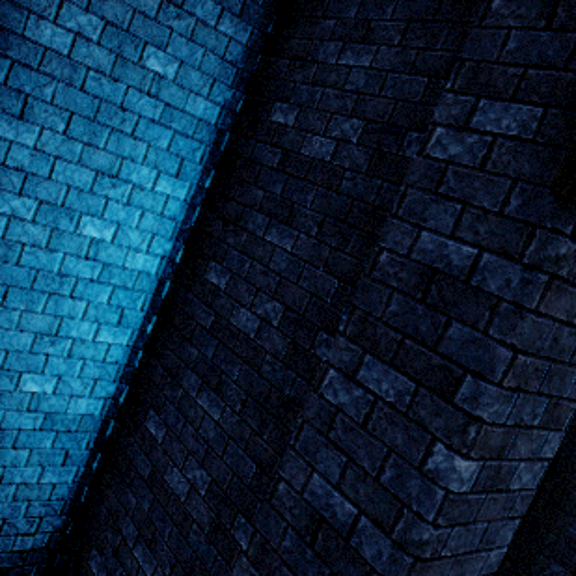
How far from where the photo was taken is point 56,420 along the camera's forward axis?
5.62 m

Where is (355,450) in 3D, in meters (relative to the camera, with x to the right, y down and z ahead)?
(0.35, 0.89, 3.51)

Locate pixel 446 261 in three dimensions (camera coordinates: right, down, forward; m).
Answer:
(0.83, -0.15, 3.32)

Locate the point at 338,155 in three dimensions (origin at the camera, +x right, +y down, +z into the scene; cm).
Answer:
(37, -104, 466)

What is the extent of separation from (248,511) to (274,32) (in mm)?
4140

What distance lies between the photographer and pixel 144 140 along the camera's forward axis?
509cm

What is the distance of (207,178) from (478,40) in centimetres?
290

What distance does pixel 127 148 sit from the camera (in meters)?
5.01

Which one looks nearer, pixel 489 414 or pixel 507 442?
pixel 489 414

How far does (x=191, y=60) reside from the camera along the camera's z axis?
5083 mm

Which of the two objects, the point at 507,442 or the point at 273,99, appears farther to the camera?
the point at 273,99

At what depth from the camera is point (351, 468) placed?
11.5 feet

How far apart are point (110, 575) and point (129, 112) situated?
14.0 feet

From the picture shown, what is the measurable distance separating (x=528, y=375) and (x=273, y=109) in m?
3.22

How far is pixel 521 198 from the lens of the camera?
10.2 ft

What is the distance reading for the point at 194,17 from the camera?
16.2 ft

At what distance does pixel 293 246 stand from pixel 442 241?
1659 millimetres

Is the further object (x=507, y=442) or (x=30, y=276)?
(x=30, y=276)

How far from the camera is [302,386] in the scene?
4.50 meters

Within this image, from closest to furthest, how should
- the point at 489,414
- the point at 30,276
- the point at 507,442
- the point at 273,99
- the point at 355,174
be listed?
the point at 489,414
the point at 507,442
the point at 355,174
the point at 30,276
the point at 273,99

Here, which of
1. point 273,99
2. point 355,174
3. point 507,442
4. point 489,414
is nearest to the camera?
point 489,414

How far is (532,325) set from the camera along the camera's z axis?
302cm

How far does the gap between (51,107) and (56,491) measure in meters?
3.81
